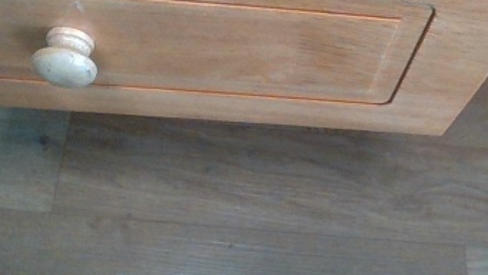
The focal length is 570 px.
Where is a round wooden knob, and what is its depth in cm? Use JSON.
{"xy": [66, 65], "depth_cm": 22.5}
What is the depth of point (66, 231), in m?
0.54
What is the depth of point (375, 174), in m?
0.59
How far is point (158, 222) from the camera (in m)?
0.55
